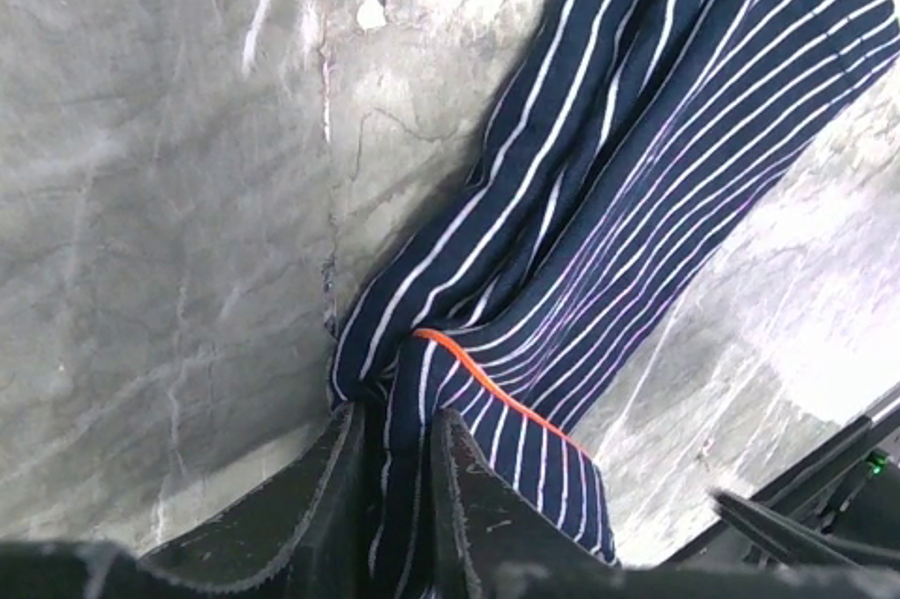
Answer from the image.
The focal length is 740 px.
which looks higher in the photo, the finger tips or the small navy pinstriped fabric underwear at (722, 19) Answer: The small navy pinstriped fabric underwear at (722, 19)
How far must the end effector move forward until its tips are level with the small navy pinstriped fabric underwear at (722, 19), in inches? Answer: 2.7 inches
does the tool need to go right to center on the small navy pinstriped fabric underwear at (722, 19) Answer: Yes
